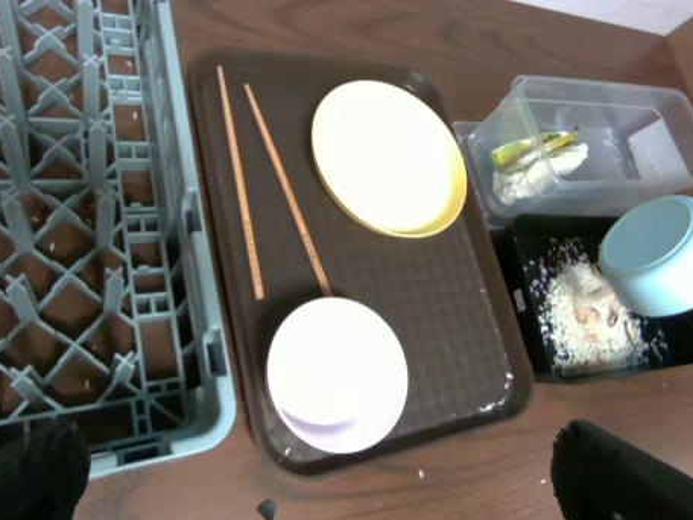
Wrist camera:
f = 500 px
Prompt: Is the yellow plate at (x=386, y=149) less than 87 mm wide?
A: Yes
B: No
Response: B

Prompt: To head to the yellow plate at (x=386, y=149), should the shallow black tray at (x=525, y=244) move down or up in the image?
A: down
B: up
Response: B

Prompt: In the wrist camera image, does the yellow plate at (x=386, y=149) need to be moved right or left to be at the shallow black tray at (x=525, y=244)?
A: right
B: left
Response: A

Prompt: In the image, is the brown tray at (x=426, y=282) down or up with respect to the yellow plate at (x=386, y=149)?
A: down
B: up
Response: A

